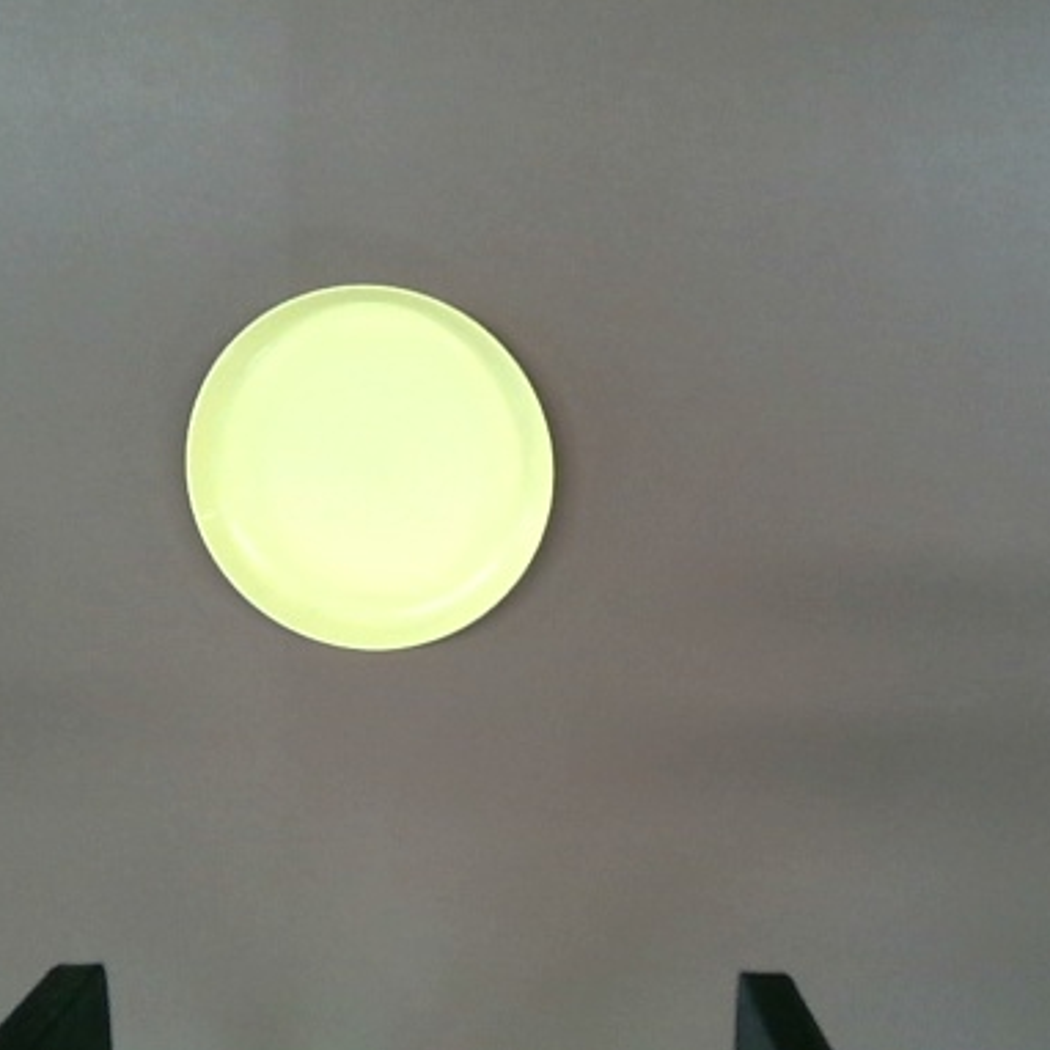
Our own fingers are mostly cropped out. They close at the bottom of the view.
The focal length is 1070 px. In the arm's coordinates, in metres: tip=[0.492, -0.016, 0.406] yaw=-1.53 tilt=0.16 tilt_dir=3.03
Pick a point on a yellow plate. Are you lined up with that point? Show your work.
Yellow plate: at (369, 468)
Spot straight below the gripper: (493, 516)
Error right in the picture ≈ -0.064 m
Error up in the picture ≈ 0.026 m
Picture right, in the arm's axes = (cos(yaw), sin(yaw)) = (cos(-1.53), sin(-1.53)) = (0.041, -0.999)
Picture up, in the arm's axes = (-sin(yaw), cos(yaw)) = (0.999, 0.041)
Move = error right × picture right + error up × picture up = -0.064 × (0.041, -0.999) + 0.026 × (0.999, 0.041) = (0.023, 0.065) m
Target = tip + move = (0.492, -0.016) + (0.023, 0.065) = (0.515, 0.049) m
Distance to move = √(0.023² + 0.065²) = 0.069 m
Lined up (within 0.02 m)? 0.069 ≥ 0.02, so no
